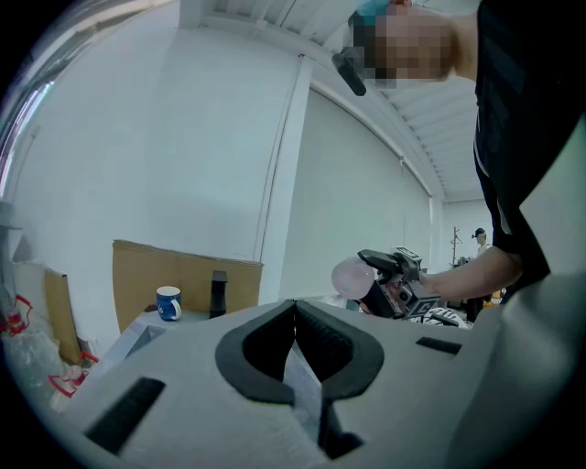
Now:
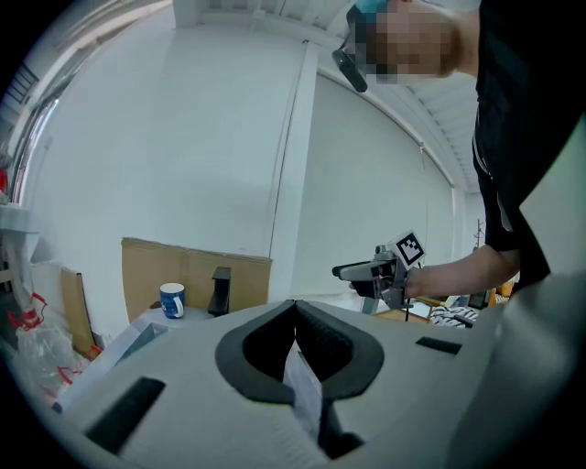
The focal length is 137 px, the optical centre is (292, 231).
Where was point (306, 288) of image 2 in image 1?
[292, 291]
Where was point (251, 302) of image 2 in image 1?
[246, 304]
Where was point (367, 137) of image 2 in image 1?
[352, 150]
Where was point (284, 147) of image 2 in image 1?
[276, 159]
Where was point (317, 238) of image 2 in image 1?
[303, 244]
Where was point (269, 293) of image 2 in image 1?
[259, 297]
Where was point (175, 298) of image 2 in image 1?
[172, 300]
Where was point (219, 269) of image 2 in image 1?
[215, 272]
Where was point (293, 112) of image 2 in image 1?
[286, 125]
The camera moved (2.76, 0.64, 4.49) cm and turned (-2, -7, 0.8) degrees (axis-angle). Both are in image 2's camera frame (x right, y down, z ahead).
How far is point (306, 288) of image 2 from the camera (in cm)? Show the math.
Same point in image 1: (292, 291)
Lens distortion: small
With the camera's turn undone = (292, 291) rotated by (2, 7, -0.8) degrees = (310, 286)
Shift in x = 310 - 306 = 4 px, too small to triangulate
Depth ≈ 80.5 cm
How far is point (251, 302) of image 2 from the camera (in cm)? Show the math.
Same point in image 1: (246, 304)
Lens distortion: too large to triangulate
Depth ≈ 46.9 cm
